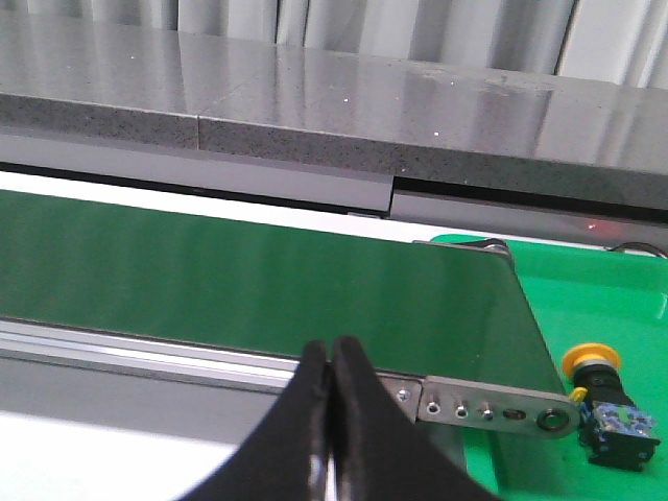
In this image, how far are the gripper's fingertips from the button seen at (609,402)? -> 10.2 inches away.
Tell me how far the end effector's fingertips are from the bright green tray seen at (617,303). -> About 16.3 inches.
What is the Euclidean distance from the gripper fingertips to the conveyor belt seen at (261,287)? -> I'd put it at 8.2 inches.
